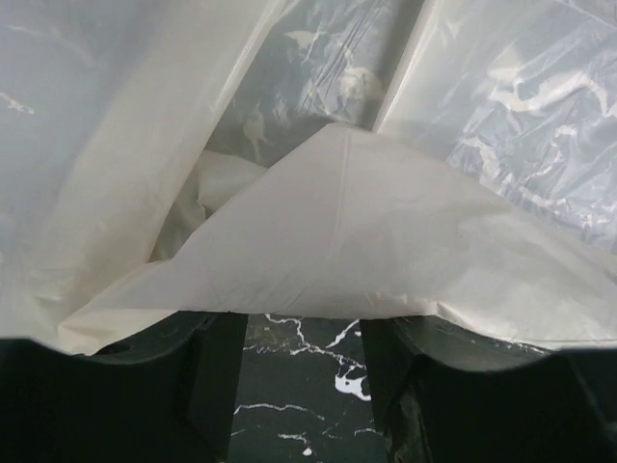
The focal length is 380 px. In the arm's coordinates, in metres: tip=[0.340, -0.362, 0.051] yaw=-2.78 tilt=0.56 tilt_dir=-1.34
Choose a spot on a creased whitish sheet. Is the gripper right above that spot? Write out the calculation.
Creased whitish sheet: at (361, 227)
Where the gripper would land: (299, 253)
Error right in the image: about 0.017 m
Error up in the image: about 0.029 m
Image right, in the arm's axes = (cos(yaw), sin(yaw)) = (cos(-2.78), sin(-2.78)) = (-0.935, -0.354)
Image up, in the arm's axes = (-sin(yaw), cos(yaw)) = (0.354, -0.935)
Move = error right * image right + error up * image up = 0.017 * (-0.935, -0.354) + 0.029 * (0.354, -0.935) = (-0.006, -0.033) m
Goal = tip + move = (0.340, -0.362) + (-0.006, -0.033) = (0.334, -0.395) m
Distance to move = sqrt((-0.006)^2 + (-0.033)^2) = 0.034 m
Lined up (within 0.02 m)? 0.034 >= 0.02, so no
